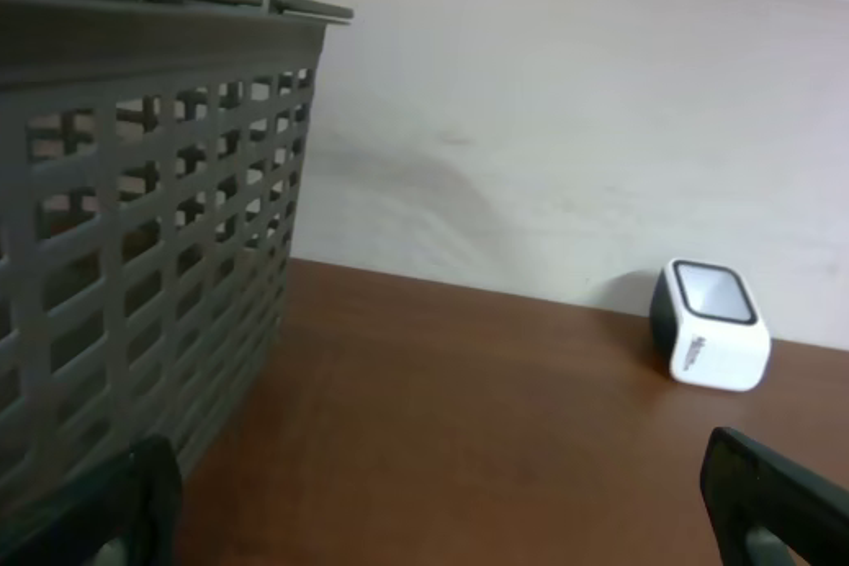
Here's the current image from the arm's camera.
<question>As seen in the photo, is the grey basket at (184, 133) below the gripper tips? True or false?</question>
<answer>False.</answer>
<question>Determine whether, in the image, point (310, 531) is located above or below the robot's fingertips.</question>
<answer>Below.</answer>
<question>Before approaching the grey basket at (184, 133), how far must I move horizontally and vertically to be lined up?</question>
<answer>10.2 cm left, 3.0 cm up.</answer>
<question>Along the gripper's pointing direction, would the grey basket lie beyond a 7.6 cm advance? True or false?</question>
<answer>True.</answer>
